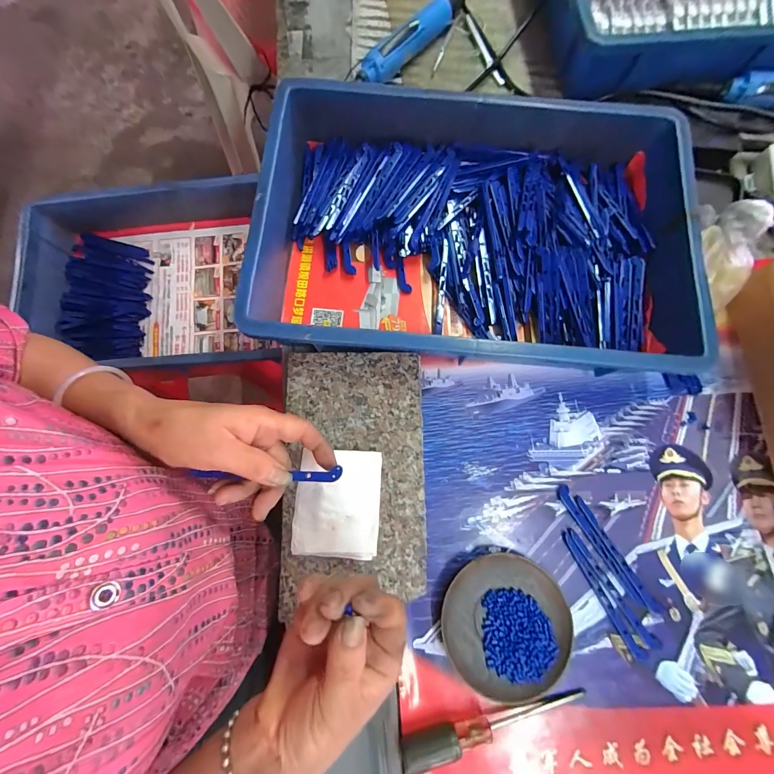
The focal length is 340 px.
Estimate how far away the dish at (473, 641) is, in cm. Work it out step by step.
Endpoints: (506, 552), (506, 704)
Real size ≈ 14.0 cm
Apparent size = 704 - 552 = 152 px
Depth = focal length × real size / apparent size = 340 × 14.0 / 152 = 31.3 cm
